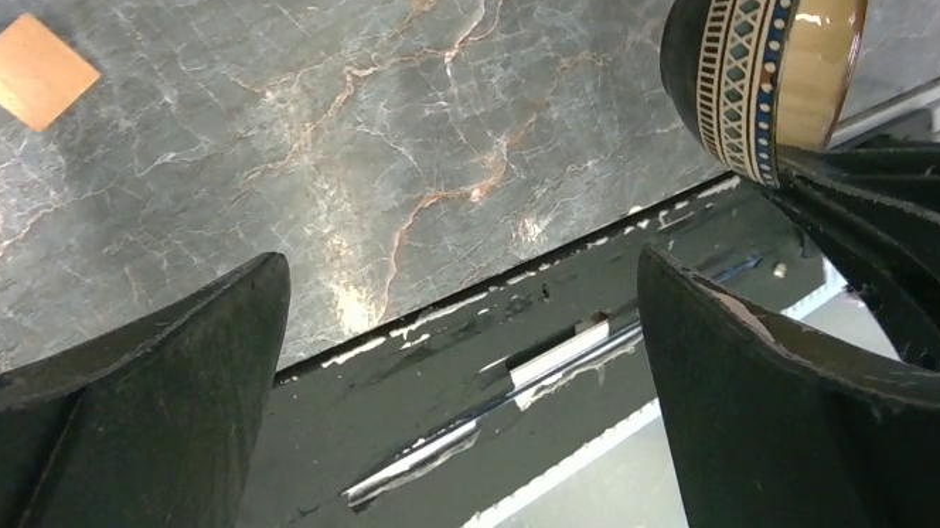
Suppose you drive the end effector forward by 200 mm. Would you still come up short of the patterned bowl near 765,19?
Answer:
Nope.
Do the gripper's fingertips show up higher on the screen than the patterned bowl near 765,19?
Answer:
Nope.
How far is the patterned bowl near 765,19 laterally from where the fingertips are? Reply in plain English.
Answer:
106 mm to the right to line up with the patterned bowl near 765,19.
